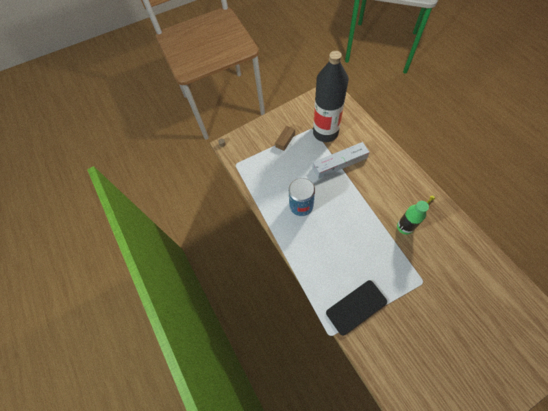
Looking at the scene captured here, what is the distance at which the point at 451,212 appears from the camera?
0.954 meters

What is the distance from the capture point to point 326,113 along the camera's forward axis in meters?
0.959

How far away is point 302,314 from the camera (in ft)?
4.921

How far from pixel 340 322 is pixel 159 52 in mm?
2265

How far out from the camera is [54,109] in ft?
7.052

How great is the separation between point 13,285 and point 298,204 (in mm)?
1639

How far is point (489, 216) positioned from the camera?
1.639 meters

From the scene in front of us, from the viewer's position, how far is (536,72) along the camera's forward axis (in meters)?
2.014

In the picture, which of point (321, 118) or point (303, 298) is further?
point (303, 298)

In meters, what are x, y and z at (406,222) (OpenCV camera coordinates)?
(0.361, 0.048, 0.880)

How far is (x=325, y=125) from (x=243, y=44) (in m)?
0.886

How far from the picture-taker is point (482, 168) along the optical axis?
175.7 cm

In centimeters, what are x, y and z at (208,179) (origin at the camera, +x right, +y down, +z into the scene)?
(-37.3, -15.0, 184.2)

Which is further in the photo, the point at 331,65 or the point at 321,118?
the point at 321,118

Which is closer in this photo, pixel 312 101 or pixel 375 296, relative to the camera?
pixel 375 296

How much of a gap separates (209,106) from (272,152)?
116.0cm

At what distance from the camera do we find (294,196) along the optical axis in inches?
34.88
